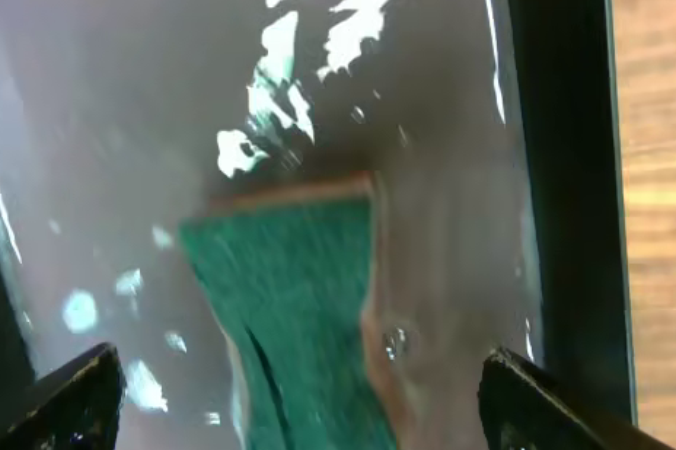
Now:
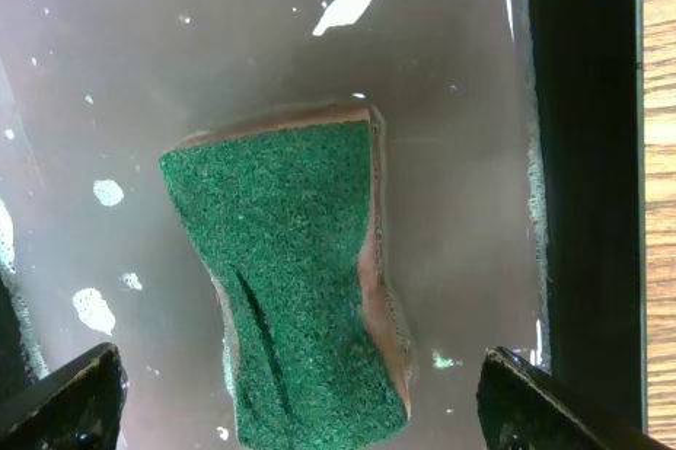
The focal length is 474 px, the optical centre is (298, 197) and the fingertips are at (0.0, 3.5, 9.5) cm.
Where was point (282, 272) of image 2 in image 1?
[289, 333]
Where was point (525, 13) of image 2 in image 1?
[513, 84]
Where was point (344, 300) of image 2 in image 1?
[348, 359]
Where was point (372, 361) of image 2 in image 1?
[376, 419]
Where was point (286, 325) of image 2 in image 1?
[293, 383]
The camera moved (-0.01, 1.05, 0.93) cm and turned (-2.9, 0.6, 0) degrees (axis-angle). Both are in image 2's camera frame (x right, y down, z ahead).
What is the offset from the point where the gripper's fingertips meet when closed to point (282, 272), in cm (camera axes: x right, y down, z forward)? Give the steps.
Same point in image 1: (289, 333)
Lens distortion: small
Corrected for the turn = (289, 333) rotated by (2.9, -0.6, 0) degrees = (284, 307)
Disparity in y = 307 − 272 = 35 px
Pixels from centre = 307 − 197 = 110 px
Depth = (focal length × move down − pixels from centre × move ahead) ÷ disparity = (474 × 1.05 − 110 × 0.93) ÷ 35 = (497.7 − 102.3) ÷ 35 = 395.4 ÷ 35 = 11.3 cm
Right of the camera = (x − centre x) × depth ÷ focal length = (282 − 298) × 11.3 ÷ 474 = -0.4 cm
Down from the camera = (y − centre y) × depth ÷ focal length = (272 − 197) × 11.3 ÷ 474 = 1.8 cm
Offset = (right, down, depth) − fingertips = (-0.4, 1.8, 11.3) − (0.0, 3.5, 9.5) = (-0.4, -1.7, 1.8) cm
Between the fingers? no
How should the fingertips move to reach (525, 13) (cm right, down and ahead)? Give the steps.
Same point in image 1: (513, 84)
Lens distortion: small
Corrected for the turn = (513, 84) rotated by (2.9, -0.6, 0) degrees = (510, 59)
Disparity in y = 59 − 13 = 46 px
Pixels from centre = 59 − 197 = -138 px
Depth = (focal length × move down − pixels from centre × move ahead) ÷ disparity = (474 × 1.05 − (-138) × 0.93) ÷ 46 = (497.7 − (-128.34)) ÷ 46 = 626.04 ÷ 46 = 13.6 cm
Right of the camera = (x − centre x) × depth ÷ focal length = (525 − 298) × 13.6 ÷ 474 = 6.5 cm
Down from the camera = (y − centre y) × depth ÷ focal length = (13 − 197) × 13.6 ÷ 474 = -5.3 cm
Offset = (right, down, depth) − fingertips = (6.5, -5.3, 13.6) − (0.0, 3.5, 9.5) = (6.5, -8.8, 4.1) cm
Between the fingers? no
